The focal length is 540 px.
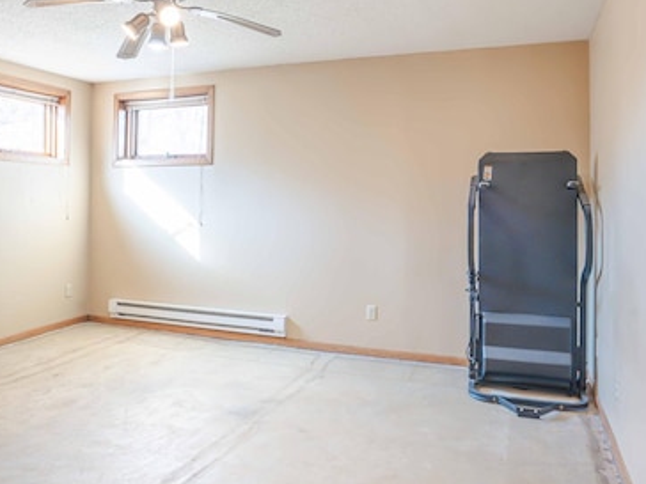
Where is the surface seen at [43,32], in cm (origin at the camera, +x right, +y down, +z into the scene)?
(-194, -145, 356)

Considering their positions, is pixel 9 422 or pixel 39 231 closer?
pixel 9 422

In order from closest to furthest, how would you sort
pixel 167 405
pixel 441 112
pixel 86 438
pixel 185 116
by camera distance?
1. pixel 86 438
2. pixel 167 405
3. pixel 441 112
4. pixel 185 116

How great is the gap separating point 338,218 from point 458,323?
4.09ft

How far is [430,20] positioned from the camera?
3394 mm

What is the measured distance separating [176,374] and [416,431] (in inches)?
68.9

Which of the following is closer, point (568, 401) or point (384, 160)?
point (568, 401)

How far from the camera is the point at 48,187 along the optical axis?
15.8ft

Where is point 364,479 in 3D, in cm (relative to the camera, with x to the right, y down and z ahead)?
(18, 105, 245)

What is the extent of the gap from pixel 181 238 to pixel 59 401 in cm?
200

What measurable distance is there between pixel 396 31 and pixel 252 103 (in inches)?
60.3

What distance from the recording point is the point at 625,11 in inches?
97.8

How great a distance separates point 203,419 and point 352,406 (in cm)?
89

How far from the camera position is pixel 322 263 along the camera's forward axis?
4.51m

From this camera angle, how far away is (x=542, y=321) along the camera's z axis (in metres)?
3.51

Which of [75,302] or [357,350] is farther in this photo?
[75,302]

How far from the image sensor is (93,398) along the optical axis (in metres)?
3.32

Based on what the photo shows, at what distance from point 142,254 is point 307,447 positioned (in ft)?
9.94

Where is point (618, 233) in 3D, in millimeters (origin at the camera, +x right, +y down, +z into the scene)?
(1448, -49, 2711)

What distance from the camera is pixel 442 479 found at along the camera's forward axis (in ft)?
8.09

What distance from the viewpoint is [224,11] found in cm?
319

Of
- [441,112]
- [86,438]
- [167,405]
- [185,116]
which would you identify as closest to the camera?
[86,438]

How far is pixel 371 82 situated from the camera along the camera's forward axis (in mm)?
4288
